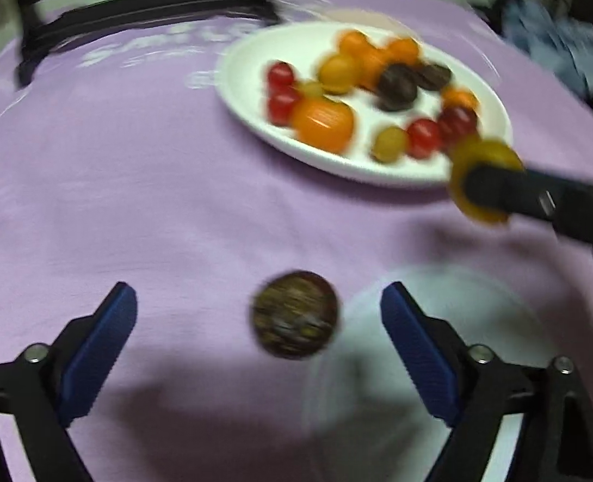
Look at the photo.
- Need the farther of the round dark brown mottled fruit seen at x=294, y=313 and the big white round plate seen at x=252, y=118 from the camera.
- The big white round plate.
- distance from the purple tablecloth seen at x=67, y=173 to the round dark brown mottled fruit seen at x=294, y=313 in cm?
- Approx. 19 centimetres.
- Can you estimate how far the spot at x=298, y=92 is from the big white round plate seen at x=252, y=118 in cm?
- Approx. 5 centimetres.
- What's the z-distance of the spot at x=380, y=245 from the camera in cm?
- Approx. 19 centimetres.
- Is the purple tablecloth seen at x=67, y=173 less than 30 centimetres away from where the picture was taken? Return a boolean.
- True
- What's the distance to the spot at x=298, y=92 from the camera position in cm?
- Approx. 22 centimetres.
